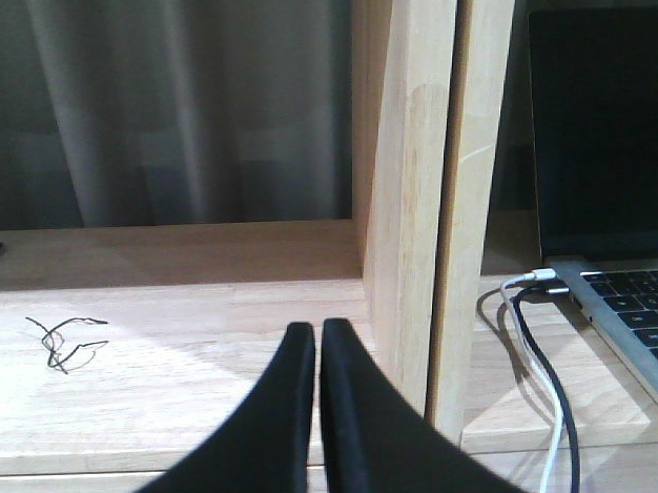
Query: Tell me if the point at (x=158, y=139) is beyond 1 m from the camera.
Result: nope
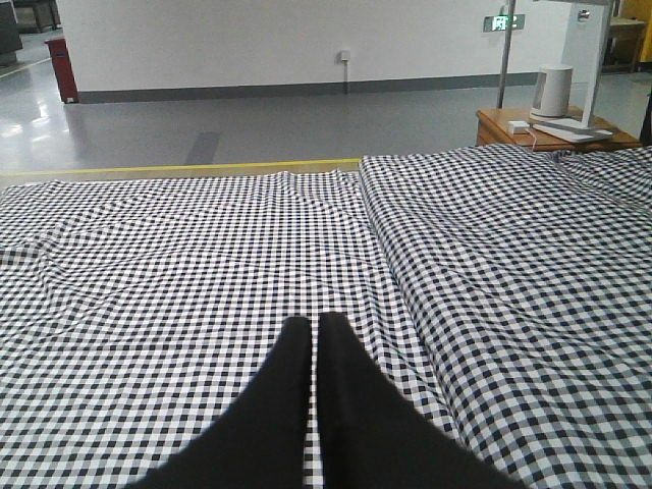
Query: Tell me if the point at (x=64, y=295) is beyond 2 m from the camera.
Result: nope
